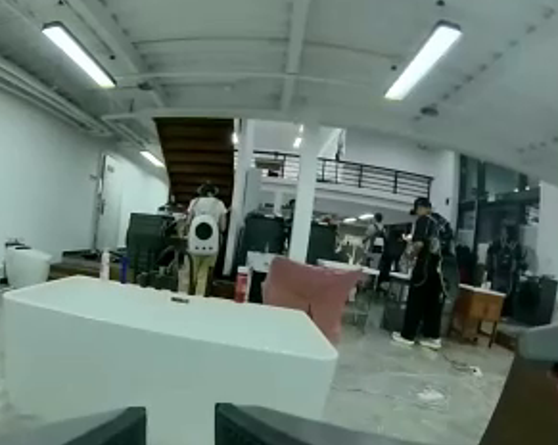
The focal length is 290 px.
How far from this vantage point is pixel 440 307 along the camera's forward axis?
323.8 cm

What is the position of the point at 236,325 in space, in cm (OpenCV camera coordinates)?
(-16.2, 42.5, 114.7)

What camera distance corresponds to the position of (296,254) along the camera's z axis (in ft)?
12.477

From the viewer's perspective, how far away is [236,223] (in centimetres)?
408.6

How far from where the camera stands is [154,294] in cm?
141.3

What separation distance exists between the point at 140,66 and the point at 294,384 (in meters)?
3.283

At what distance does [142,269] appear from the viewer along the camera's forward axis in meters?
3.331

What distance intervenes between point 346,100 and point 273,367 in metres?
3.696

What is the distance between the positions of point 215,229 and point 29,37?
2712 mm

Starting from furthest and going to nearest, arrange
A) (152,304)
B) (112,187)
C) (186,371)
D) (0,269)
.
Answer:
1. (112,187)
2. (0,269)
3. (152,304)
4. (186,371)

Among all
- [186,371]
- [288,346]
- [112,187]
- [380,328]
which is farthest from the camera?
[112,187]

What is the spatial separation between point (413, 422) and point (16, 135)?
15.237 ft

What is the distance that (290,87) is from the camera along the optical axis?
3267mm

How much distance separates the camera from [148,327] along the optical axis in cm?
90.2

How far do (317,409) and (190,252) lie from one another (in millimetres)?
2094

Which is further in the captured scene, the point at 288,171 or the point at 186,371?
the point at 288,171

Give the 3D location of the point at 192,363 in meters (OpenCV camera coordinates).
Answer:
(-0.279, 0.489, 0.890)

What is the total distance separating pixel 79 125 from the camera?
146.32 inches

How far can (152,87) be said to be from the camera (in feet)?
9.345

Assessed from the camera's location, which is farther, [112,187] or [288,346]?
[112,187]

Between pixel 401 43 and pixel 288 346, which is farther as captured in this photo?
pixel 401 43

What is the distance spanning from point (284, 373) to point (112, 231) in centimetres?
522.0

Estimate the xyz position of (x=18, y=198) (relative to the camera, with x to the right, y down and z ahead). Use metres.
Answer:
(-3.093, -0.435, 2.603)
